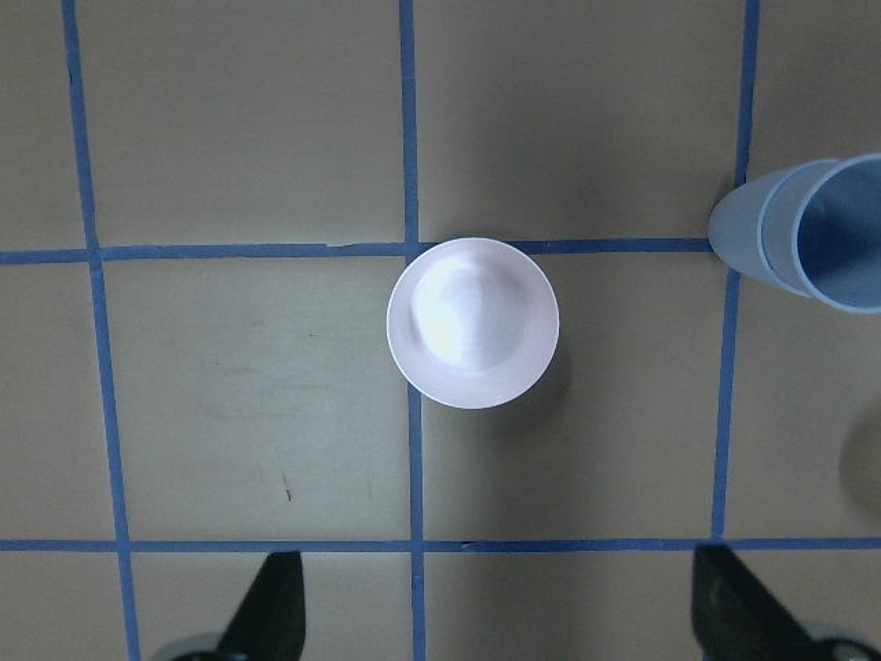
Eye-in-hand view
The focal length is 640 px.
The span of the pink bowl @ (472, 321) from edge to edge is 119 millimetres.
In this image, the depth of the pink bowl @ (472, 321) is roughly 481 millimetres.
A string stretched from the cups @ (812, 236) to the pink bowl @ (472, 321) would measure 240 millimetres.
